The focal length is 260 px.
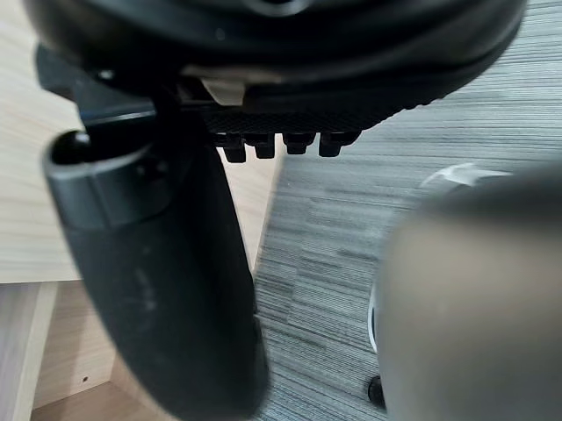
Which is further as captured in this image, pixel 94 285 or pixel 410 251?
pixel 410 251

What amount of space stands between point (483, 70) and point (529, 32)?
0.73 meters

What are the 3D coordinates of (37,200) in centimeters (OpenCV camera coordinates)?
(-25.1, -1.0, 27.2)

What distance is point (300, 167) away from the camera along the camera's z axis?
0.72m

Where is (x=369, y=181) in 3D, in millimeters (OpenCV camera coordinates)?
(200, -69, 632)

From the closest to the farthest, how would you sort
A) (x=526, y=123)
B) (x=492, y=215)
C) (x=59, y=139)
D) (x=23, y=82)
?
(x=59, y=139) < (x=492, y=215) < (x=23, y=82) < (x=526, y=123)

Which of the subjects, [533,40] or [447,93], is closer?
[447,93]

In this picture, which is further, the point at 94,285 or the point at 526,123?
the point at 526,123

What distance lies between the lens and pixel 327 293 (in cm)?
63.1

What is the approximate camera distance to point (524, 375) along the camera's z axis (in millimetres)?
100

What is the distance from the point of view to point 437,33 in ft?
0.15

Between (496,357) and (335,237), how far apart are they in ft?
1.78

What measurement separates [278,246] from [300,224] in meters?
0.08

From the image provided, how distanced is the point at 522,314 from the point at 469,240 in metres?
0.04

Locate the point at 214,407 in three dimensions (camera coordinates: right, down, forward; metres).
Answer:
(-0.019, 0.055, 0.074)

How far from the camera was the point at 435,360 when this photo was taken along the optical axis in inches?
4.69

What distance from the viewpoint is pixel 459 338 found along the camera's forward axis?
11.4cm

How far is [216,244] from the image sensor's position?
64 millimetres

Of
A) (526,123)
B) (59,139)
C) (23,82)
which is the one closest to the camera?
(59,139)

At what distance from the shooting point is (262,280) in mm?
708

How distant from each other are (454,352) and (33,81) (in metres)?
0.39

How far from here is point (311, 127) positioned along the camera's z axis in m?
0.08

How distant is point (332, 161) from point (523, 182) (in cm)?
55.8
